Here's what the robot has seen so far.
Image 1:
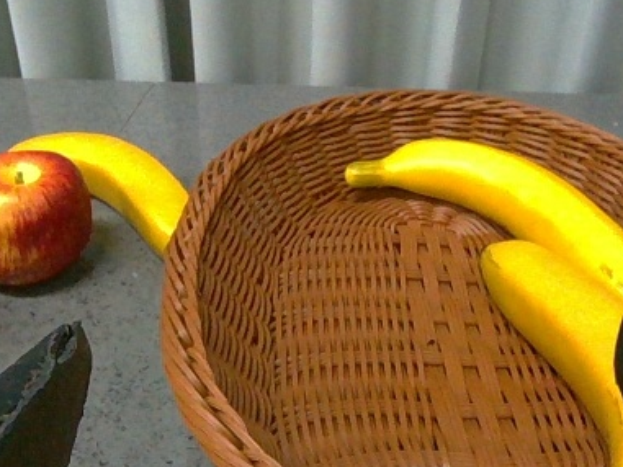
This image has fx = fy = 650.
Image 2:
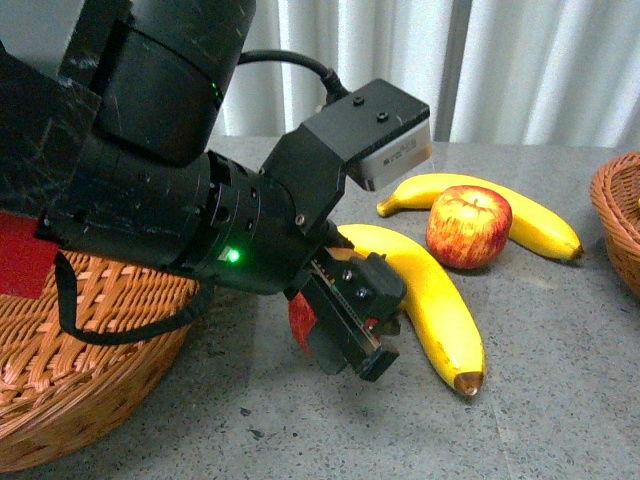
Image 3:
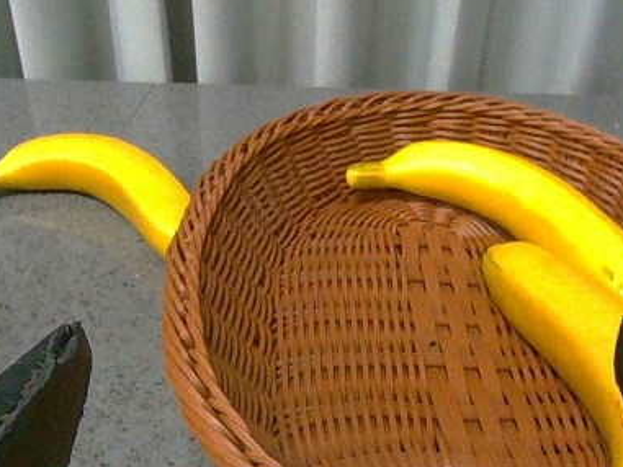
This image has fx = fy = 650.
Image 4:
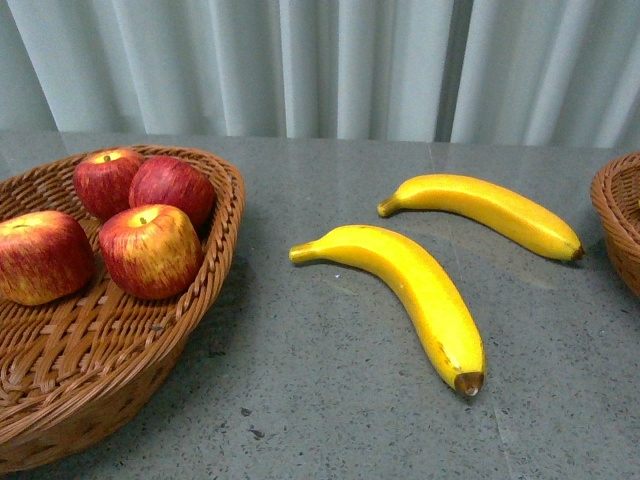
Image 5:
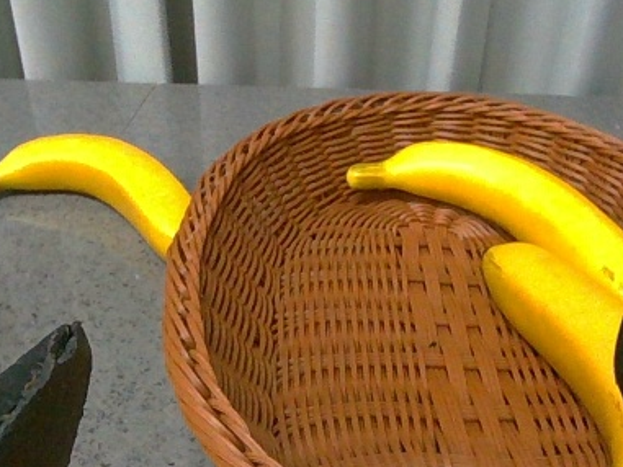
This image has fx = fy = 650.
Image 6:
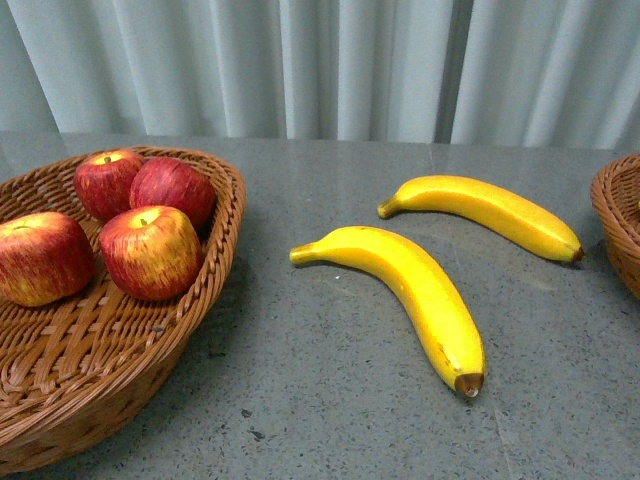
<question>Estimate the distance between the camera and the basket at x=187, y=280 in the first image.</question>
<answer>26.2 centimeters.</answer>
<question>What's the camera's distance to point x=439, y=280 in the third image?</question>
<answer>35.4 centimeters.</answer>
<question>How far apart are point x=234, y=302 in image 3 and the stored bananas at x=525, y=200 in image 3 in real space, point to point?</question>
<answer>17.3 centimeters.</answer>
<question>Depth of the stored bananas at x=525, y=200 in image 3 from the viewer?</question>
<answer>36.4 centimeters.</answer>
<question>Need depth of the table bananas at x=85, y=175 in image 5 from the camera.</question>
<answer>41.4 centimeters.</answer>
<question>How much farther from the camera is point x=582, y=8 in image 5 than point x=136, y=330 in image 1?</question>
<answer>27.3 centimeters.</answer>
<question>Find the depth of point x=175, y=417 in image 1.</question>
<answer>28.5 centimeters.</answer>
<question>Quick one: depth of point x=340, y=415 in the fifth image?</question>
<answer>27.5 centimeters.</answer>
